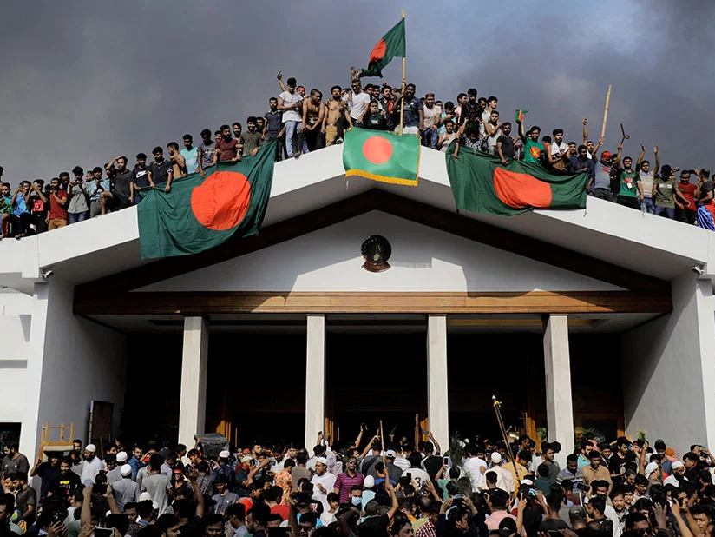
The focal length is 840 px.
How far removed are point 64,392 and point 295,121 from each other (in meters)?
6.30

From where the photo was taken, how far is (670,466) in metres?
10.6

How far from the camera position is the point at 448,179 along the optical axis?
1419cm

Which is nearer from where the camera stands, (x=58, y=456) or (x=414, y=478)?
(x=414, y=478)

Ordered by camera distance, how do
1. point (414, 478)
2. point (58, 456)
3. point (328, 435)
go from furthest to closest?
1. point (328, 435)
2. point (58, 456)
3. point (414, 478)

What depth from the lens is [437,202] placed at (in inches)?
600

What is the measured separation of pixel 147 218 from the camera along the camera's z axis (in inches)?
553

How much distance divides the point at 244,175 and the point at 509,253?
5097 mm

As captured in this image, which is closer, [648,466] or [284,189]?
[648,466]

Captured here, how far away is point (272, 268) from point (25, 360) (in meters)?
4.80

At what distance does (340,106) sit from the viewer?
1493 centimetres

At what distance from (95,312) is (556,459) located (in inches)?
339

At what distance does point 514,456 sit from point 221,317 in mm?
6341

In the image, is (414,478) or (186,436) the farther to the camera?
(186,436)

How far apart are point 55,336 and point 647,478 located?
9913 millimetres

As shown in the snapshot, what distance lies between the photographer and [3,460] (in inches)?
452

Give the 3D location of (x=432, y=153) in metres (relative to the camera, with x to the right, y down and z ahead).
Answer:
(1.28, -1.96, 14.20)

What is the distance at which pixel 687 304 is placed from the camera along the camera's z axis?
14.8m

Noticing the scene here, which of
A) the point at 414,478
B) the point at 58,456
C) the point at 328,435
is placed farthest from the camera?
the point at 328,435

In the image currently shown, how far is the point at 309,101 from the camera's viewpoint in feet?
47.8

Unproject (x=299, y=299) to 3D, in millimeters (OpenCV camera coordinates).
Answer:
(-1048, 560, 15259)

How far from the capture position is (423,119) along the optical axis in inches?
625

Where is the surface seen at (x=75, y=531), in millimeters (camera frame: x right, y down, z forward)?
(-2591, 2417, 7773)
